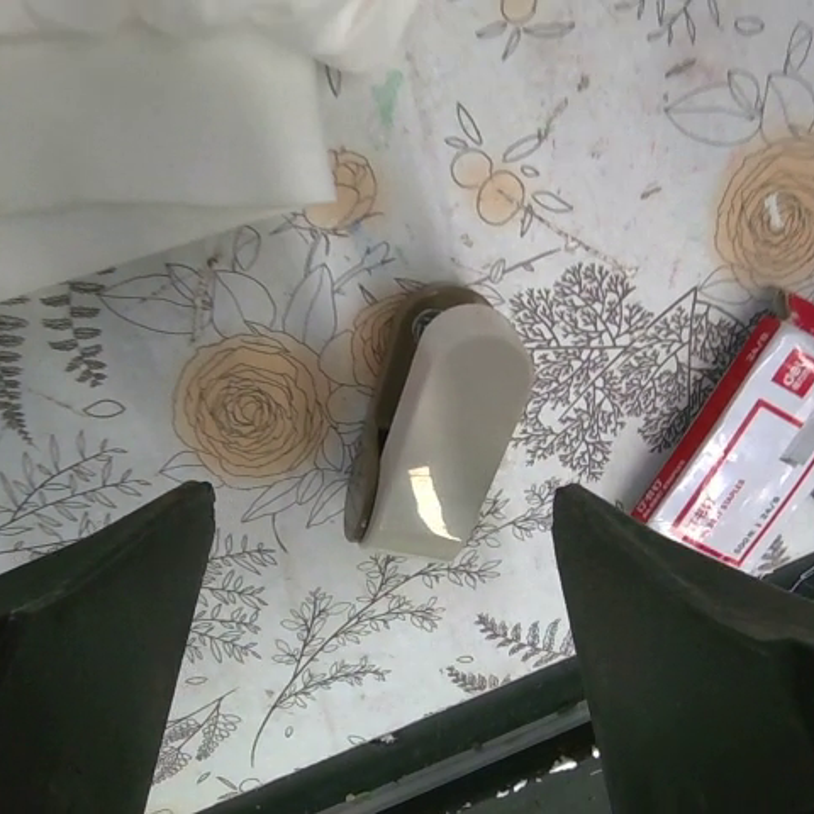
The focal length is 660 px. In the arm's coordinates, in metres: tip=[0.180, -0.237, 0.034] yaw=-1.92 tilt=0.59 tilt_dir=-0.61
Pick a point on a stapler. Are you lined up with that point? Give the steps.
Stapler: pixel (453, 385)
Where the gripper would land: (378, 498)
Gap right in the image ≈ 0.014 m
Gap up in the image ≈ 0.029 m
Image right, in the arm's axes = (cos(yaw), sin(yaw)) = (cos(-1.92), sin(-1.92)) = (-0.342, -0.940)
Image up, in the arm's axes = (-sin(yaw), cos(yaw)) = (0.940, -0.342)
Move = gap right * image right + gap up * image up = 0.014 * (-0.342, -0.940) + 0.029 * (0.940, -0.342) = (0.022, -0.023) m
Goal = tip + move = (0.180, -0.237) + (0.022, -0.023) = (0.202, -0.260) m
Length of the move = sqrt(0.022^2 + (-0.023)^2) = 0.032 m
Lined up (within 0.02 m)? 0.032 >= 0.02, so no
